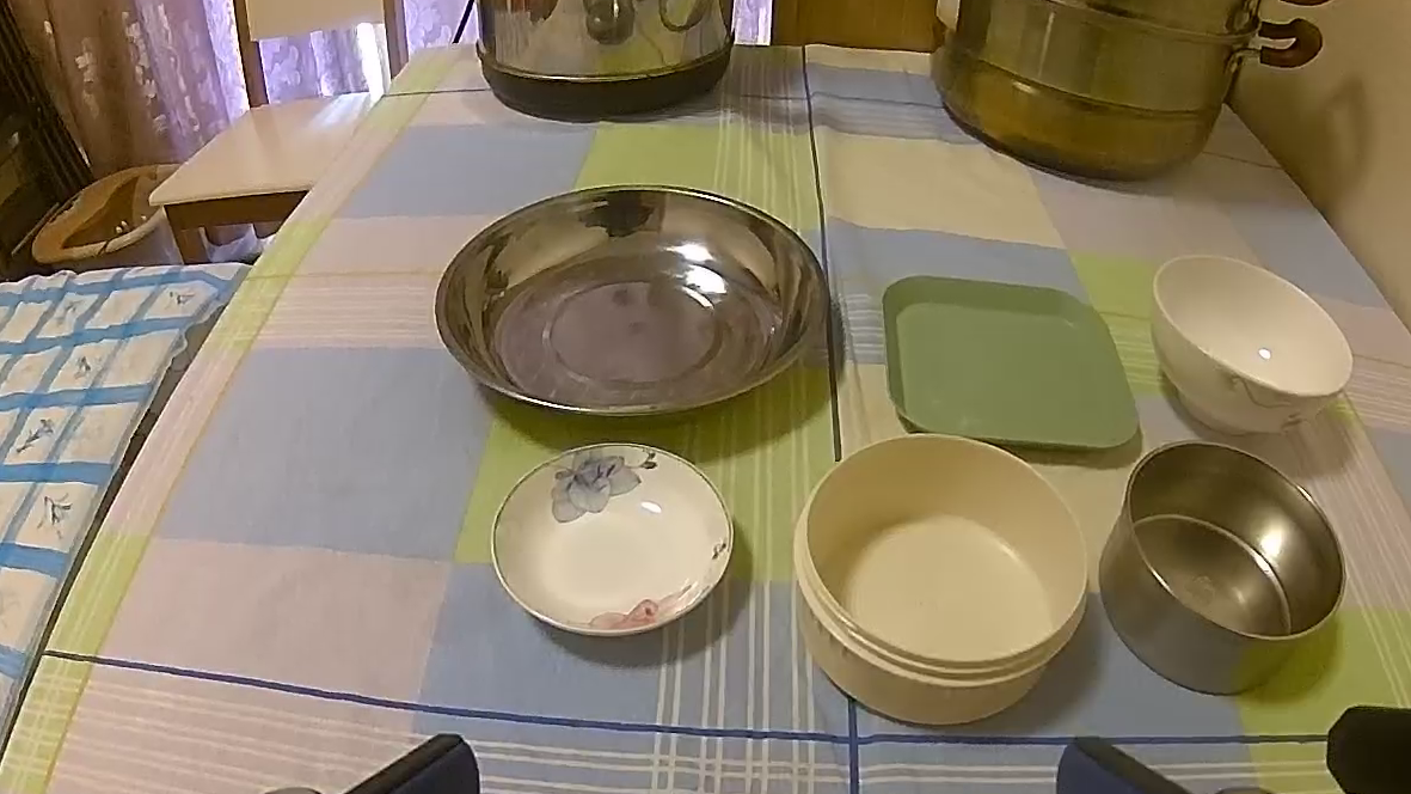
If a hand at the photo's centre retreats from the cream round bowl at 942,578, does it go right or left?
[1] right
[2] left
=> [2] left
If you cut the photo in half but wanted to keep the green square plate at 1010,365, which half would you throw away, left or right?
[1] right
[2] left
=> [2] left
